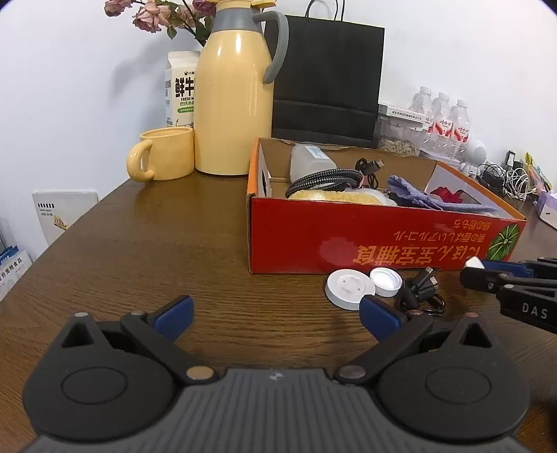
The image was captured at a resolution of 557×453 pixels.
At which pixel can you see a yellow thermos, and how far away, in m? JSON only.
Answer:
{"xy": [233, 101], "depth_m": 0.362}

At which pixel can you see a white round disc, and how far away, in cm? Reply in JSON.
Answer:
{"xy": [350, 289], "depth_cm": 19.4}

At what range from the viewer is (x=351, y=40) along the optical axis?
412mm

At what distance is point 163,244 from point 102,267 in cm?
7.0

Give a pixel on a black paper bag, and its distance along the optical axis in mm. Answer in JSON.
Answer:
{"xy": [327, 80], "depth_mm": 465}

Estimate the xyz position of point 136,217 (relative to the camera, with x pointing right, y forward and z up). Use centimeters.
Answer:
(-17.6, 29.1, 1.9)

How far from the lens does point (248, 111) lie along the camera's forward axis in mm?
377

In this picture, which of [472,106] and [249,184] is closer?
[249,184]

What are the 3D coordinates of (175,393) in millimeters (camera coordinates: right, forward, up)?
(-24, 50, -39)

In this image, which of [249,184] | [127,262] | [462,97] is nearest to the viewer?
[249,184]

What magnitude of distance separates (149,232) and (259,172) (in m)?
0.14

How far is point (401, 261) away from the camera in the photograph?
21.6 centimetres

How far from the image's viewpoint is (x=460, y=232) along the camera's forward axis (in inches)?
7.95

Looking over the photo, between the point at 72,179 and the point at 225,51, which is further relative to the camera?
the point at 72,179

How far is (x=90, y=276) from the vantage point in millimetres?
193

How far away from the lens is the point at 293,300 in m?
0.19

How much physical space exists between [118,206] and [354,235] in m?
0.31

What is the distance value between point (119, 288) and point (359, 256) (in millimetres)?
205

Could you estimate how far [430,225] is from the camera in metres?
0.20

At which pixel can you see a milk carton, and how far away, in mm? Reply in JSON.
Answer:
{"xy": [181, 91], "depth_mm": 421}

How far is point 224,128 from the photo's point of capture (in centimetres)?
38.2

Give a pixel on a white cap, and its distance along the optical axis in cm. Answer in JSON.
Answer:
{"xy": [385, 281], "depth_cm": 20.3}

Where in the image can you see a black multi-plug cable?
(423, 293)
